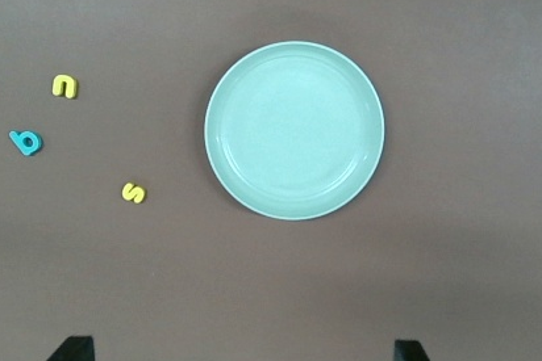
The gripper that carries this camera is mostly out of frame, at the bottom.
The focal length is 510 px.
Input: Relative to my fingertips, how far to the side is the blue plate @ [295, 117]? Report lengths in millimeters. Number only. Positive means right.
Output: +30
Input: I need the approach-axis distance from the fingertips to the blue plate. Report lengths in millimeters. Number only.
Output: 425
